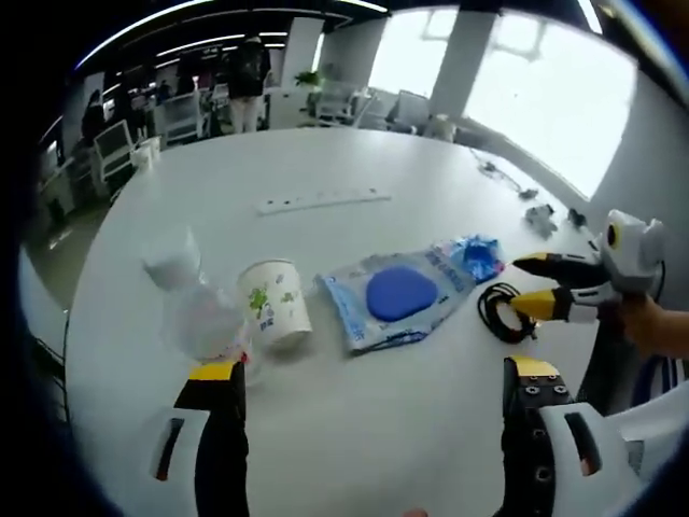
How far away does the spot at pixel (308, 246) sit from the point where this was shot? 13.5 inches
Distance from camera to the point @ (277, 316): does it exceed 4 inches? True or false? True
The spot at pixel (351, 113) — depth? 103.0 inches
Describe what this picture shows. A wide-angle view from a gripper shows a white table in an office with a patterned cup, a clear plastic bottle, a packet of wipes, a power strip and a coiled black cable, while a hand holds another gripper at the right.
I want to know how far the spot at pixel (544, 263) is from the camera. 8.5 inches
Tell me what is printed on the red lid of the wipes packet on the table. The lid on the packet is blue, not red, and no clear print can be seen on it.
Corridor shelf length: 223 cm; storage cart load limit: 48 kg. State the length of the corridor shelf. The corridor shelf is 223 cm long.
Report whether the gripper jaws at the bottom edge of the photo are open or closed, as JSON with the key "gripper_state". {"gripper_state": "open"}
